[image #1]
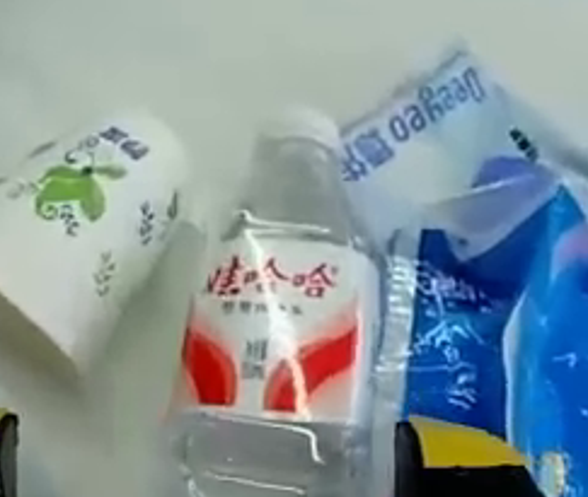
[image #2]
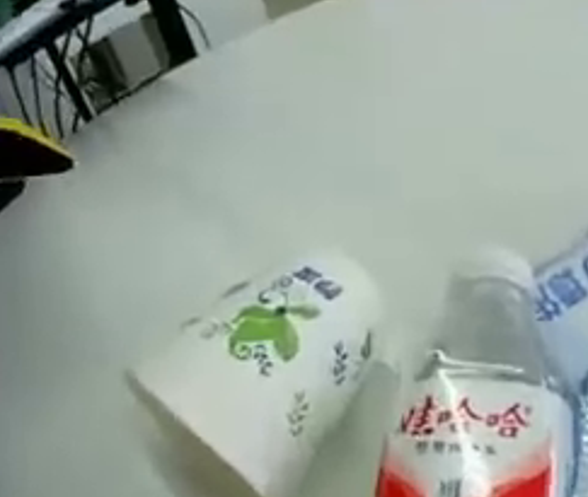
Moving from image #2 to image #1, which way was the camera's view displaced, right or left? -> right
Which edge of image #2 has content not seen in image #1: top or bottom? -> top
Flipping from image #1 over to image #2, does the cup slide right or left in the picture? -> right
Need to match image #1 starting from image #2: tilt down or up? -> down
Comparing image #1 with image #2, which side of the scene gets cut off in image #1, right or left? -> left
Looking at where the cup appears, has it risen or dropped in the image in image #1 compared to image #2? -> risen
